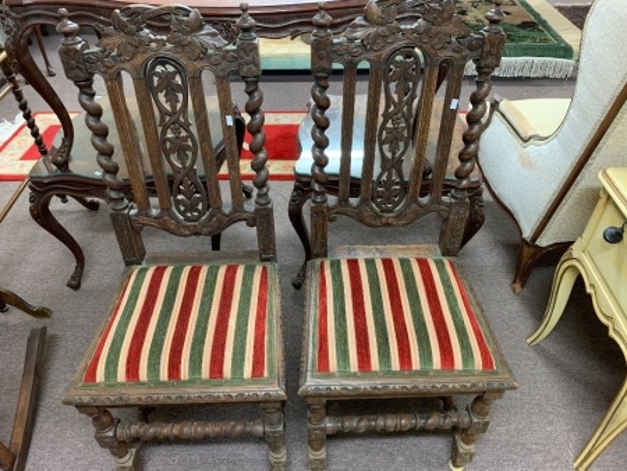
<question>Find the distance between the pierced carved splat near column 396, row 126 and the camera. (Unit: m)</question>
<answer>roughly 1.663 metres</answer>
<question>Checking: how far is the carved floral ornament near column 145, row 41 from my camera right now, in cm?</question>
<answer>roughly 152.3 centimetres</answer>
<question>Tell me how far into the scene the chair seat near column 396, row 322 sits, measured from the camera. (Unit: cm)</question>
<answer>roughly 162.4 centimetres</answer>
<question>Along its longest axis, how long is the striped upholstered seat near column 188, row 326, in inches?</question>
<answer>roughly 16.7 inches</answer>
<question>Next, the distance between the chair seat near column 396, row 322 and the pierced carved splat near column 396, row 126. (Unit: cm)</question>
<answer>roughly 44.6 centimetres</answer>
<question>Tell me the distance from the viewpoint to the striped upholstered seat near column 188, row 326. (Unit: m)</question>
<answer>roughly 1.624 metres</answer>
